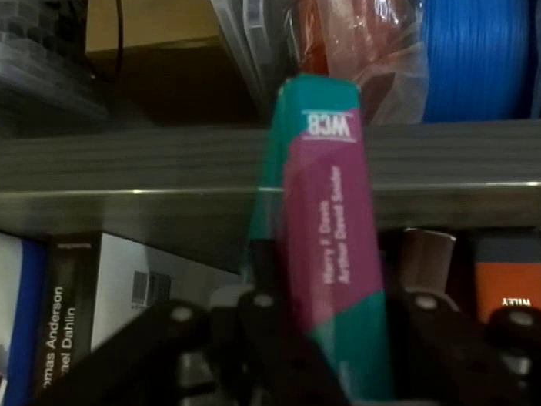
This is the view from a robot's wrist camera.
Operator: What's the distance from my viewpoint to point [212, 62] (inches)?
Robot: 15.9 in
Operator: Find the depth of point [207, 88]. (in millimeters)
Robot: 449 mm
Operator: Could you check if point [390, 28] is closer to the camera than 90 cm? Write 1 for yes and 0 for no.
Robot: 1
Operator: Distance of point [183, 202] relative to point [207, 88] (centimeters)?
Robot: 23.5 cm
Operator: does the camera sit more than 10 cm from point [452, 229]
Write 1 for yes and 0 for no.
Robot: 1
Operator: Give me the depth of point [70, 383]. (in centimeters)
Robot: 9.3 cm
